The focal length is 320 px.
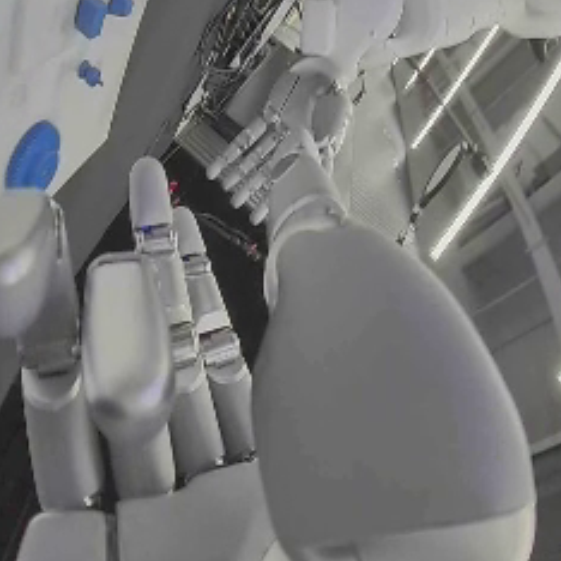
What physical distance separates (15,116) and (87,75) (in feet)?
0.213

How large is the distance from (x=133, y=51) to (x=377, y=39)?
0.890ft

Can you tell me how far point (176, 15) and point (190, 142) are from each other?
60.3 cm

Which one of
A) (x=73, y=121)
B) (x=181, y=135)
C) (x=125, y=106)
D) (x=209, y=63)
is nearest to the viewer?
(x=73, y=121)

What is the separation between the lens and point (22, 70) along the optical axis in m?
0.153

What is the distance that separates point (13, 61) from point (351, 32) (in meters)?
0.301

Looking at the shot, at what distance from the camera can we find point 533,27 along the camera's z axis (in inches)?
12.78

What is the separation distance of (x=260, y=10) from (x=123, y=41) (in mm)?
502

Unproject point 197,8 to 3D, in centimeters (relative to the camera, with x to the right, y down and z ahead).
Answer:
(-12.8, -33.3, 41.9)

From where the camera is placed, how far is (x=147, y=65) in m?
0.380

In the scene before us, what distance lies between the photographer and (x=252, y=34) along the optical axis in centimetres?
71.1

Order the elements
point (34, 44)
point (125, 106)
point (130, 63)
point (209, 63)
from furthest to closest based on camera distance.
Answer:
point (209, 63) → point (125, 106) → point (130, 63) → point (34, 44)

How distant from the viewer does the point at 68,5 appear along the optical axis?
0.513 ft

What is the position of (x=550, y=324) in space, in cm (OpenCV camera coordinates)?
(244.6, 34.3, 232.8)

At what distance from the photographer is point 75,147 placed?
304 mm

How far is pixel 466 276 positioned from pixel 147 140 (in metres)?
3.592

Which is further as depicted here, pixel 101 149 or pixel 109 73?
pixel 101 149

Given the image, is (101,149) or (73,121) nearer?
(73,121)

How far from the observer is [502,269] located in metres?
2.940

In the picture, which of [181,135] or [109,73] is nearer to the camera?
[109,73]

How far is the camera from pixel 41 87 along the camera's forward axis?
0.185 m

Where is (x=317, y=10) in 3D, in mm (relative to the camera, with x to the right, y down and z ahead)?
(38, -221, 285)

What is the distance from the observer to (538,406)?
2163 mm
